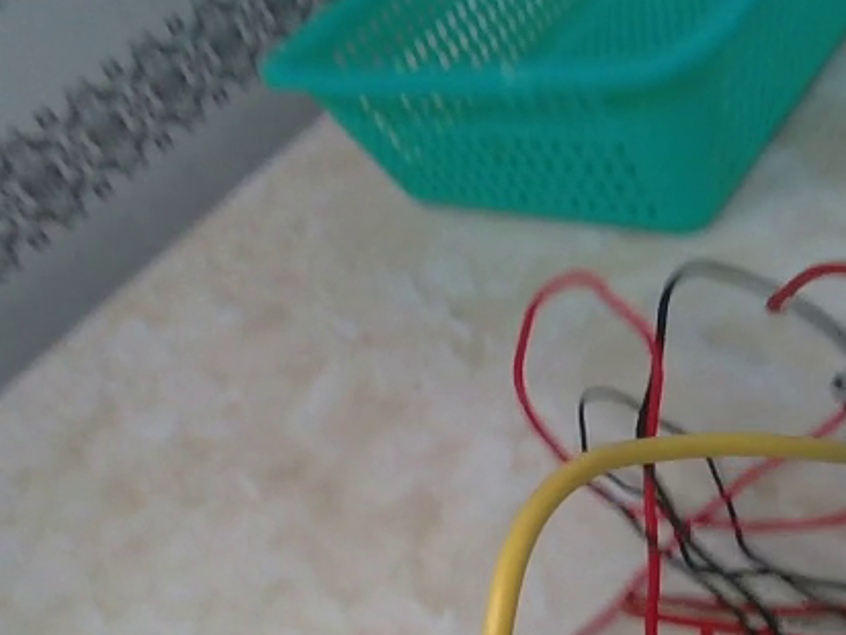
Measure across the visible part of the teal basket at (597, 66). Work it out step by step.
True size: about 27.4 cm
Edges: (265, 71), (816, 71)
Apparent size = 816 - 265 = 551 px
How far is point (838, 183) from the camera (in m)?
0.357
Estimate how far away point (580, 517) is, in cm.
29.0
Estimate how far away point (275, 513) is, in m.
0.351
